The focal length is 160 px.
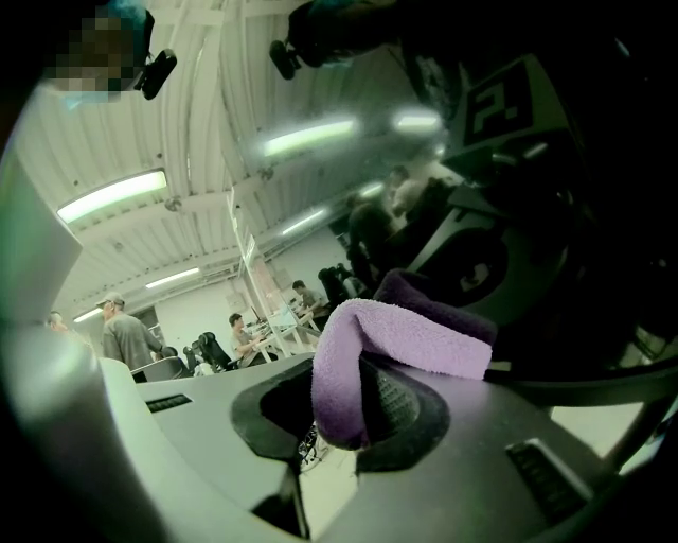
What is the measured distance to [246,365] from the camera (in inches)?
80.71

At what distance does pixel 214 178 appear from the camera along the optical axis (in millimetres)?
1725

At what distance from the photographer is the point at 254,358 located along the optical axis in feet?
7.19

